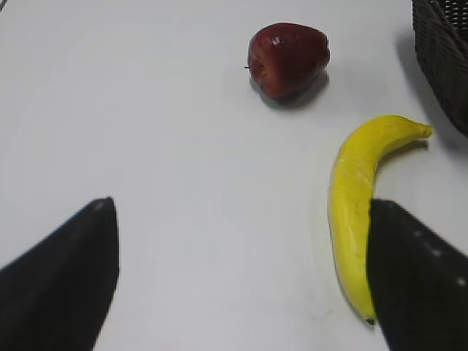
Question: To drag the banana away from the dark red apple-like fruit @ [287, 52], should I pull it leftward in the picture?
Answer: No

Question: If a card slides sideways across the lens and the banana is still visible after the dark red apple-like fruit @ [287, 52] is hidden, which side did the card come from, left or right?
Answer: Left

